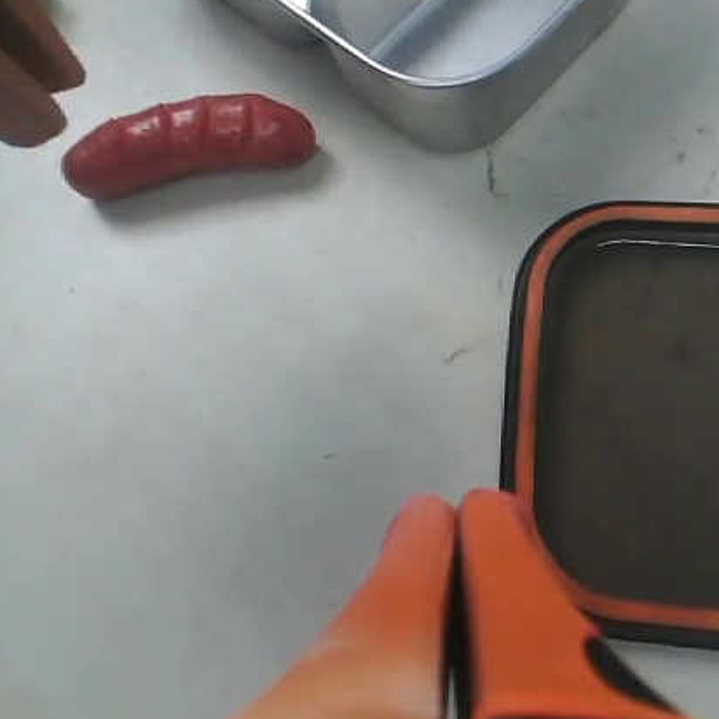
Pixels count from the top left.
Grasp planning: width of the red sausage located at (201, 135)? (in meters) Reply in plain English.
The span of the red sausage located at (201, 135) from edge to edge is 0.026 meters.

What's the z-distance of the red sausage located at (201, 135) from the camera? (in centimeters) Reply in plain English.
From the lens, the red sausage located at (201, 135) is about 32.2 centimeters away.

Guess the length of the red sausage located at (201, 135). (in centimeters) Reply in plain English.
The span of the red sausage located at (201, 135) along its longest direction is 9.1 centimeters.

